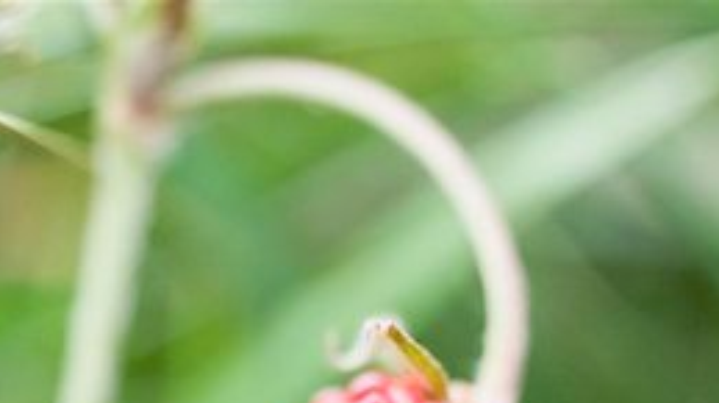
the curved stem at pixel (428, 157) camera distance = 0.105 m
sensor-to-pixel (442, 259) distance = 0.137 m
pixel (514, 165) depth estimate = 0.137 m
